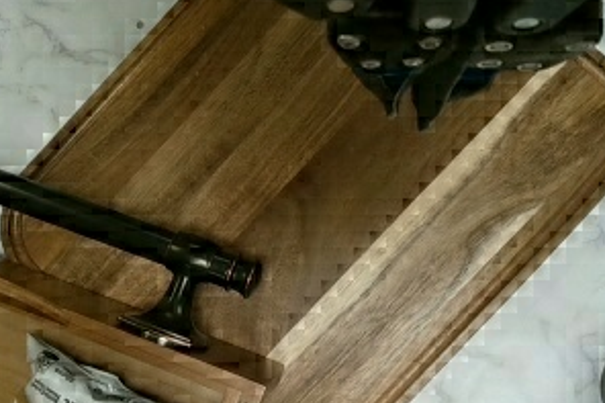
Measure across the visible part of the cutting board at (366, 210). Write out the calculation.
Actual span ~ 31.1 cm
Endpoints: (167, 19), (483, 322)
Apparent span = sqrt((483 - 167)**2 + (322 - 19)**2) = 438 px
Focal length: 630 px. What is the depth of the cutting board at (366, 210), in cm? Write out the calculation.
Distance from the camera = focal length * actual span / apparent span = 630 * 31.1 / 438 = 44.7 cm
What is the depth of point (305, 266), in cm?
43.5
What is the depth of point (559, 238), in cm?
42.0
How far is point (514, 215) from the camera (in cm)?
42.1
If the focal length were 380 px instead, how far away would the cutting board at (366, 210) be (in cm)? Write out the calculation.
Distance from the camera = focal length * actual span / apparent span = 380 * 31.1 / 438 = 27.0 cm
